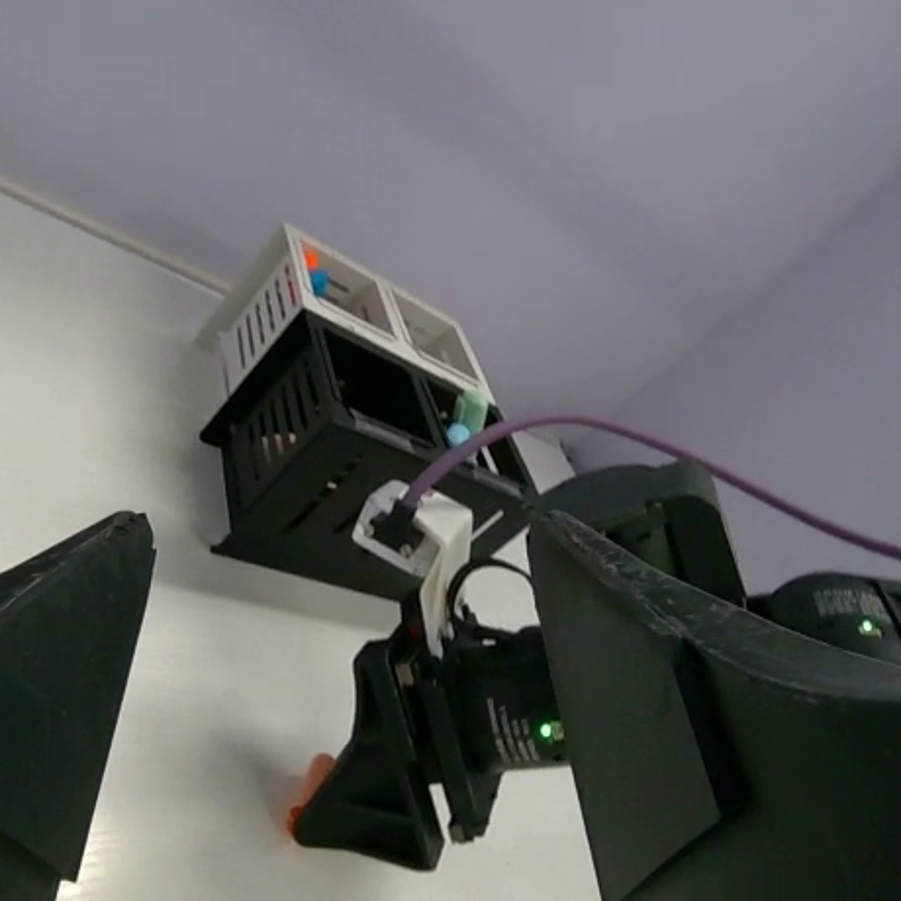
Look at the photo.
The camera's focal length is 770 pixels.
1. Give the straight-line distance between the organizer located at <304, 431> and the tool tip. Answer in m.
0.294 metres
